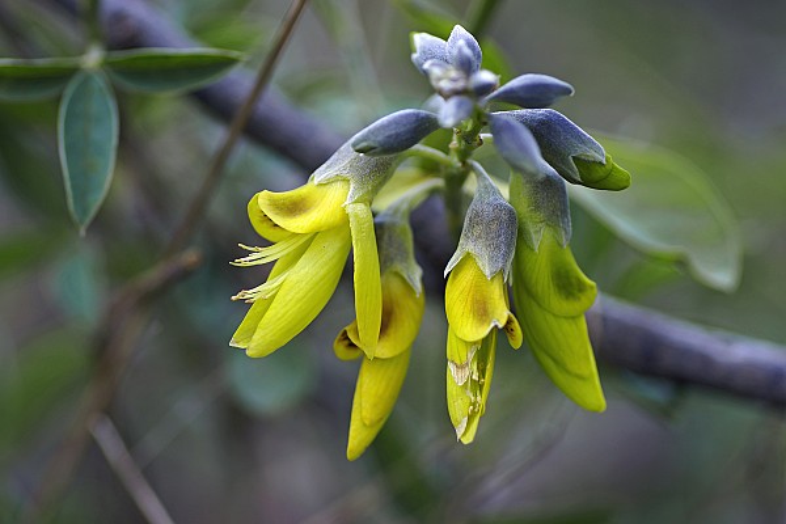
Q1. Looking at the picture, what's the actual width of the flower stem seen at x=461, y=169 (cm)?
A1. 0.2 cm

Q2. The green leaf seen at x=670, y=212 — how wide is it in reality (cm)?
A2. 1.3 cm

Q3. Would a 2 cm slot accommodate the flower cluster widthwise?
A3. no

Q4. Longest side of the yellow flower seen at x=391, y=333 — how long (cm)?
A4. 2.5 cm

